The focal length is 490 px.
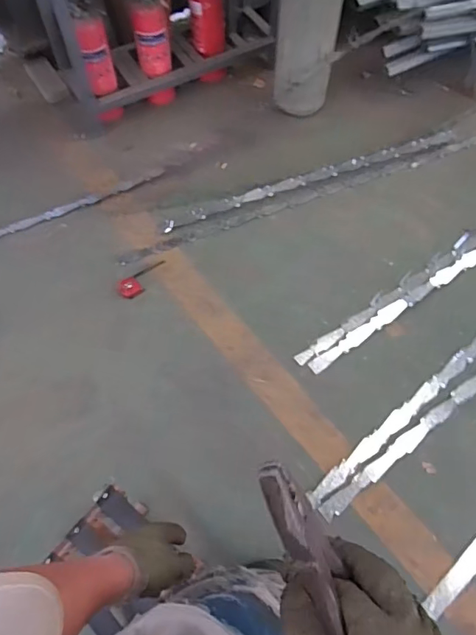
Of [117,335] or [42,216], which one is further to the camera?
[42,216]

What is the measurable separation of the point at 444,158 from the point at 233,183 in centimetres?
77.5

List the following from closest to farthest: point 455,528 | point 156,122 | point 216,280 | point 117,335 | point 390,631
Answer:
point 390,631 < point 455,528 < point 117,335 < point 216,280 < point 156,122

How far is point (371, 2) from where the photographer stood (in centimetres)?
170.4

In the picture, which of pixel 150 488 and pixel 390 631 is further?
pixel 150 488

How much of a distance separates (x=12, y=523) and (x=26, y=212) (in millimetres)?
987

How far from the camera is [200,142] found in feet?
5.961

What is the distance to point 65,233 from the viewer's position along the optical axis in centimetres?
163.7

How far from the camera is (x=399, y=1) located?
168.0 cm

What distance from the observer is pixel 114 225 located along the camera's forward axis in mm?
1665

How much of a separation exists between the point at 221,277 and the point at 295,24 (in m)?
0.876

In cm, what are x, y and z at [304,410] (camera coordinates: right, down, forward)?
(18.8, 26.3, 138.0)

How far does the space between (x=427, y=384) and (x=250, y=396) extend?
514 millimetres

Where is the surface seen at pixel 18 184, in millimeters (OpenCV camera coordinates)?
(-762, -462, 1701)

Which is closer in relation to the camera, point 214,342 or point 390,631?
point 390,631

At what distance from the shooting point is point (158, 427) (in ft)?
4.539

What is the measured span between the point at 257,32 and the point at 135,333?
1.417m

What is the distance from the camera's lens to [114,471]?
136.1 cm

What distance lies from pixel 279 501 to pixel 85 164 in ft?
5.715

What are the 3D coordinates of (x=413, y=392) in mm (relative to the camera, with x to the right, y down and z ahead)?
(501, 214, 1401)

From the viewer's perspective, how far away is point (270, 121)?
1.795 m

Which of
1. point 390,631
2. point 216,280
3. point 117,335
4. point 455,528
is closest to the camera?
point 390,631

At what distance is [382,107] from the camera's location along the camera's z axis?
1.864 meters
